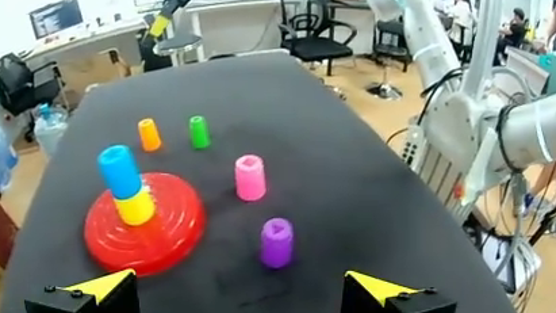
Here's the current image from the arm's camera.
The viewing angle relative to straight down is 54 degrees.
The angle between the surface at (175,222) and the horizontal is 3 degrees.
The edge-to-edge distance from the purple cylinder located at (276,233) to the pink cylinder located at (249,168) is 3.6 inches.
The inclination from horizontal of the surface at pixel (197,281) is 0 degrees.
